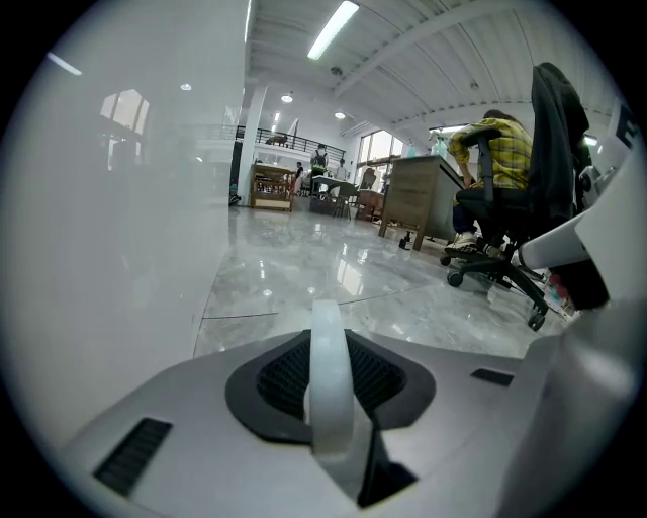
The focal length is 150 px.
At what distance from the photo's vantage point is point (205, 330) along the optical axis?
0.620 ft

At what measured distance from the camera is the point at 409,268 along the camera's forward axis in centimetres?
63.5

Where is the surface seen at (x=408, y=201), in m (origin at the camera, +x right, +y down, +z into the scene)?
(0.698, -0.460, 1.122)

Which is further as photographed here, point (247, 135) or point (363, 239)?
point (247, 135)

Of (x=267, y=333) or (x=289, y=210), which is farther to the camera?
(x=289, y=210)

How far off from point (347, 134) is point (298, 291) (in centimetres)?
797.7

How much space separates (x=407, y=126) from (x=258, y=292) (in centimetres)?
515.6

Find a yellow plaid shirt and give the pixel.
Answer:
(494,152)

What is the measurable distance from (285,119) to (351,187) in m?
5.498

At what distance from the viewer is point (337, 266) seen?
0.525 m

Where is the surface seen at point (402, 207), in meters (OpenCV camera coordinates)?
(0.669, -0.423, 1.180)

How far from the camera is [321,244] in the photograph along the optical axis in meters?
0.771

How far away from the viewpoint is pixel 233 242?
583 mm

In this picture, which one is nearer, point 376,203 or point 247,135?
point 247,135

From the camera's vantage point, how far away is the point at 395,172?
3.924 ft

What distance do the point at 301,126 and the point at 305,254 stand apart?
7.457 metres

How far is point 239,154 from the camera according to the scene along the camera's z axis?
2523 millimetres

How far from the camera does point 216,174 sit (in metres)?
0.292
